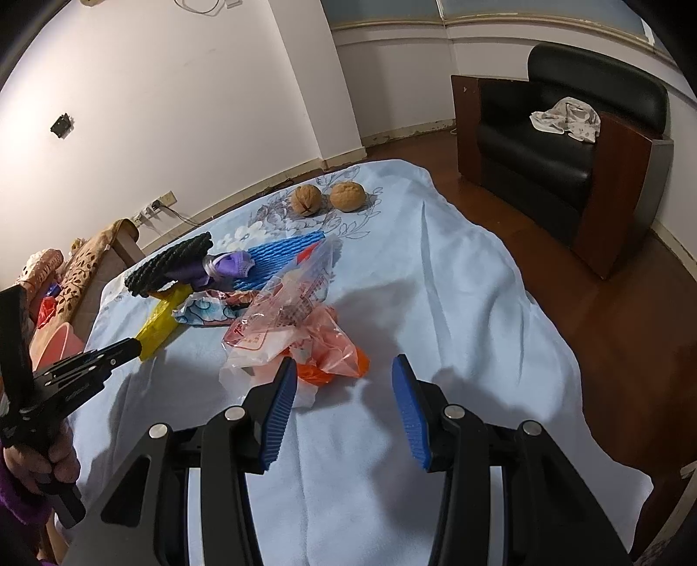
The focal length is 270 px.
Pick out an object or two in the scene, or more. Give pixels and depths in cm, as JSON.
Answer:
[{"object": "crumpled plastic wrapper", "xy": [288, 335], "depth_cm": 13.6}]

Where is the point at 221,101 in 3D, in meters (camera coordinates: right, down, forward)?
(-0.730, -1.135, 1.134)

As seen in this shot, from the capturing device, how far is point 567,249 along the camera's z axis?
2.522ft

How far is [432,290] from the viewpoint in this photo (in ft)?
0.593

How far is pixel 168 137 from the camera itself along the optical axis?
1.143m

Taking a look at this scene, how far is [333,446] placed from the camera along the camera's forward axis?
132mm

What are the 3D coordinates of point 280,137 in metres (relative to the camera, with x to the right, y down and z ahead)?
(-0.410, -0.984, 1.433)

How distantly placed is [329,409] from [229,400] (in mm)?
75

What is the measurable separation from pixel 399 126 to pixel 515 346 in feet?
6.758

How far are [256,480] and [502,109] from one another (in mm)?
1328

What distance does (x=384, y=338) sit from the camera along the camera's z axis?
0.555ft

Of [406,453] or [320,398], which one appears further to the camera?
[320,398]

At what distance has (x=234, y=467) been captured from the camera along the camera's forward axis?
5.3cm

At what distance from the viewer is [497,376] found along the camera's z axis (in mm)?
127

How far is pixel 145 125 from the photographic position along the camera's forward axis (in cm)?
101.7

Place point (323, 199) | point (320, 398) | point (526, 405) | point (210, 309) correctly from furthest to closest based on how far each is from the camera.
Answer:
point (323, 199) > point (210, 309) > point (320, 398) > point (526, 405)

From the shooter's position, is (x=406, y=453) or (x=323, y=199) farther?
(x=323, y=199)

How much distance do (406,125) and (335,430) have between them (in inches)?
83.77
